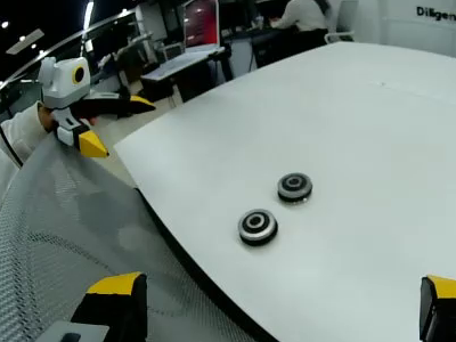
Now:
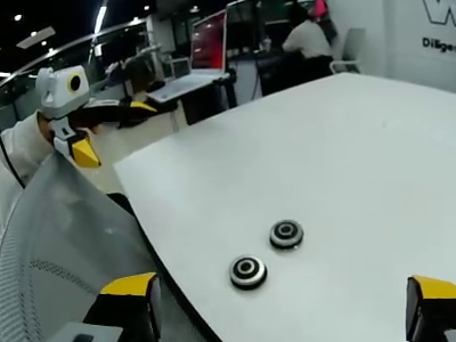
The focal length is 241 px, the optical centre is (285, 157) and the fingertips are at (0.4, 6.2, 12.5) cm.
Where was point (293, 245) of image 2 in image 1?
[302, 197]
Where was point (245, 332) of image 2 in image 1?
[258, 290]
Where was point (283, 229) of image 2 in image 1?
[291, 182]
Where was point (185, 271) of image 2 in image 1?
[191, 234]
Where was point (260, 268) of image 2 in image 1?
[270, 221]
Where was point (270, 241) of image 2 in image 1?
[278, 194]
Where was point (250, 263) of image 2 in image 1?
[259, 217]
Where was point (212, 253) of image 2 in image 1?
[219, 213]
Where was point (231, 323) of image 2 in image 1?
[243, 283]
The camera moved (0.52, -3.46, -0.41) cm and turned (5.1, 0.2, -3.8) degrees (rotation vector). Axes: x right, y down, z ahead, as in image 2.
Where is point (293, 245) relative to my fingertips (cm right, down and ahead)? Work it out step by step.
In image 1: (302, 197)
Lens distortion: too large to triangulate
Depth by eye ~ 28.5 cm
Right of the camera ~ 1.0 cm
Down from the camera ~ 10.9 cm
From the fingertips = (right, down, depth) - fingertips = (1.0, 10.9, 28.5) - (0.4, 6.2, 12.5) = (0.6, 4.7, 16.0) cm
Would closing now pinch that exact spot? no
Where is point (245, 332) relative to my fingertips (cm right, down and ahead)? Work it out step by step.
In image 1: (258, 290)
Lens distortion: too large to triangulate
Depth by eye ~ 19.7 cm
Right of the camera ~ -4.1 cm
Down from the camera ~ 17.9 cm
From the fingertips = (right, down, depth) - fingertips = (-4.1, 17.9, 19.7) - (0.4, 6.2, 12.5) = (-4.5, 11.7, 7.2) cm
Would closing now pinch that exact spot? no
